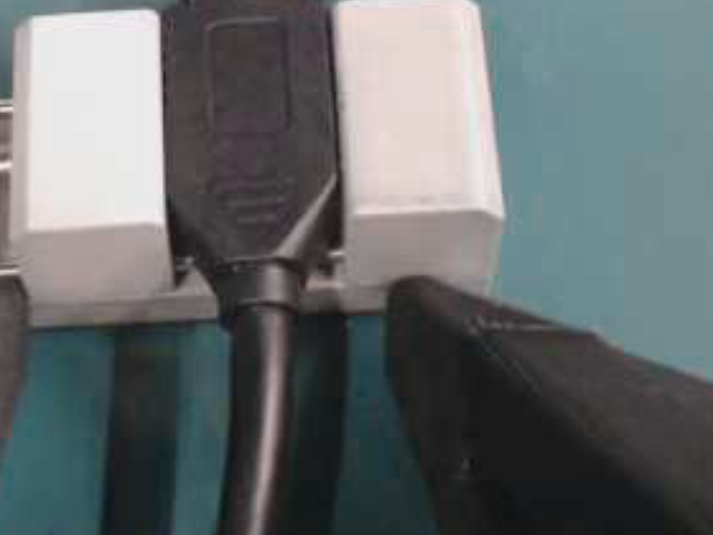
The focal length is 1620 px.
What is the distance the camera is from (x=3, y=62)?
0.608ft

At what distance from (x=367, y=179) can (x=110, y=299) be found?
30mm

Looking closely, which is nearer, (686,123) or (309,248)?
(309,248)

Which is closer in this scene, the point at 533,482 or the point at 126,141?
the point at 533,482

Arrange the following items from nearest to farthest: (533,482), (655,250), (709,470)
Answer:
(709,470), (533,482), (655,250)

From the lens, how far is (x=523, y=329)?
0.147 metres

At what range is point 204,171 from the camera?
154mm

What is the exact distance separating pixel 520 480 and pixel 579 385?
0.47 inches

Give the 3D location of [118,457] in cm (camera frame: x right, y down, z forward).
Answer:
(-2.4, 2.0, 16.6)

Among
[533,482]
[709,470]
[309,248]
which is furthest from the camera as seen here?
[309,248]

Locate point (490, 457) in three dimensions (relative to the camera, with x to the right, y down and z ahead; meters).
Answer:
(0.012, 0.017, 0.145)

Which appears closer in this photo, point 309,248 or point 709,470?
point 709,470

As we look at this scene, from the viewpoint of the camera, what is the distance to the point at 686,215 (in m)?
0.179

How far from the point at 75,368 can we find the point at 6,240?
0.016 meters

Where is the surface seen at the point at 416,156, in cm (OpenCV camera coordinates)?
(0.6, -1.0, 15.4)

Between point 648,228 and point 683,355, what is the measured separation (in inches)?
0.58

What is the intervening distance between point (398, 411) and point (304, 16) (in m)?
0.041

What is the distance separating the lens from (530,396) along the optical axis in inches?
5.19

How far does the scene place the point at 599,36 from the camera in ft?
0.617

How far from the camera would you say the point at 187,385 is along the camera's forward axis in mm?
169

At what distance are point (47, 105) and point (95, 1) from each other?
0.036 m

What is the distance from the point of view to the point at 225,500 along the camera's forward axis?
0.150 m

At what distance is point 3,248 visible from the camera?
0.537 feet
